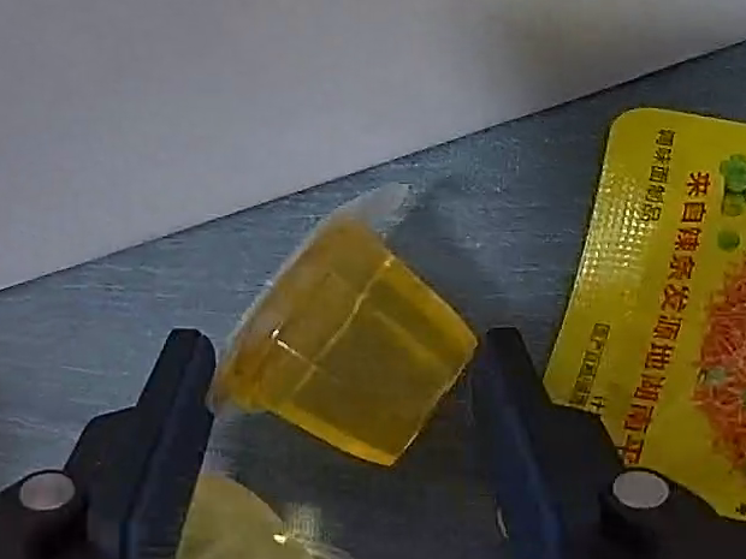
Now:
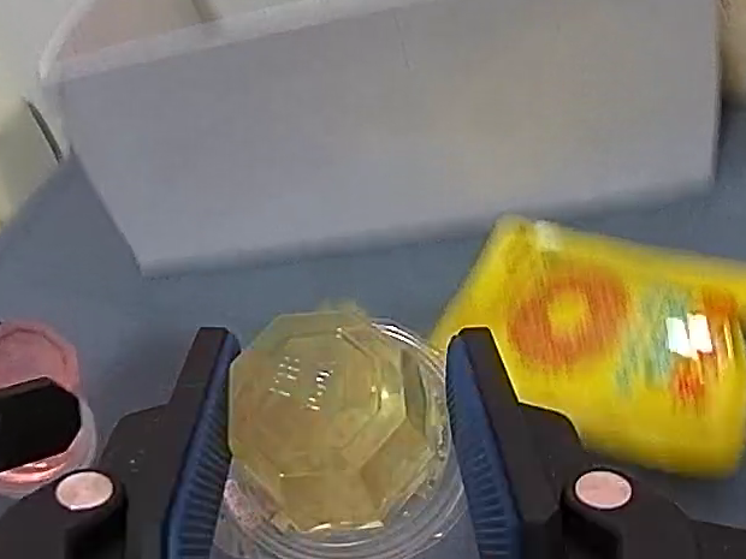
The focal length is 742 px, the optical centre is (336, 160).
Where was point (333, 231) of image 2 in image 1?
[257, 187]
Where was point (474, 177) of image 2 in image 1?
[544, 28]
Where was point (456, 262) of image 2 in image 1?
[530, 212]
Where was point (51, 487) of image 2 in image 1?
on the gripper
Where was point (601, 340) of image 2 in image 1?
out of view
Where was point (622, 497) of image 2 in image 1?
on the gripper
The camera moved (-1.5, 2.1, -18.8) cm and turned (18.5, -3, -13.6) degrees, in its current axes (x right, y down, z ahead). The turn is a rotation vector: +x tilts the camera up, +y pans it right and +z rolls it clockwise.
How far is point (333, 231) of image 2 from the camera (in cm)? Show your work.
Match in image 1: (257, 187)
Lens distortion: small
Without the rotation = (257, 187) rotated by (-18.5, 3, 13.6) degrees = (258, 419)
Disparity in y = 419 - 231 = 188 px
Pixels from centre = 419 - 160 = 259 px
Depth = (focal length * move down - pixels from centre * move ahead) / disparity = (742 * 2.1 - 259 * (-18.8)) / 188 = (1558.2 - (-4869.2)) / 188 = 6427.4 / 188 = 34.2 cm
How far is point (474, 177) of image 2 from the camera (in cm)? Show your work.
Match in image 1: (544, 28)
Lens distortion: too large to triangulate
Depth ~ 31.7 cm
